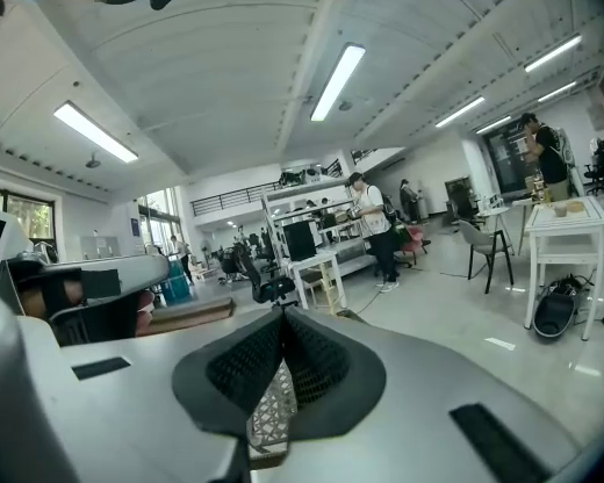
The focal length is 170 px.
Out of the spot at [216, 168] and the spot at [414, 294], the one further from the camera is the spot at [216, 168].
Out of the spot at [441, 293] and the spot at [431, 229], the one further from the camera is the spot at [431, 229].
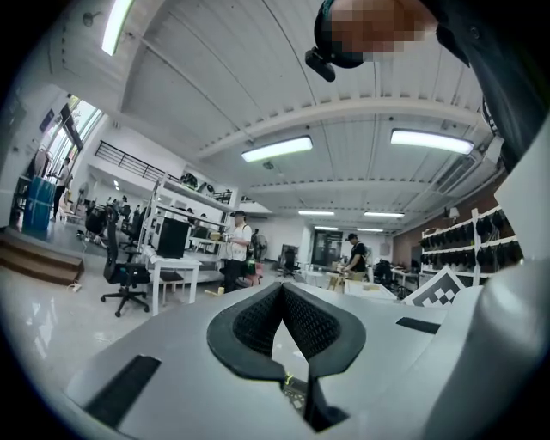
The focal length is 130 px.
Out of the spot at [322, 199] and the spot at [388, 177], the one further from the camera is the spot at [322, 199].
Out of the spot at [290, 186] and the spot at [172, 185], the one further from the camera is the spot at [290, 186].
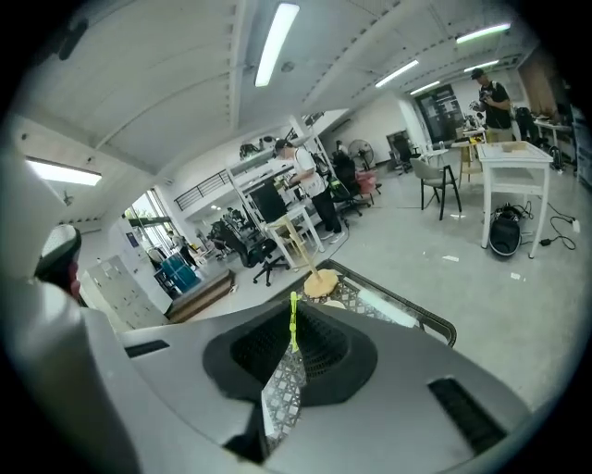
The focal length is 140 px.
Out of the spot at [243, 273] and the spot at [294, 156], the one further from the camera is the spot at [243, 273].
Out of the spot at [395, 163] and the spot at [352, 220], the one further from the camera is the spot at [395, 163].
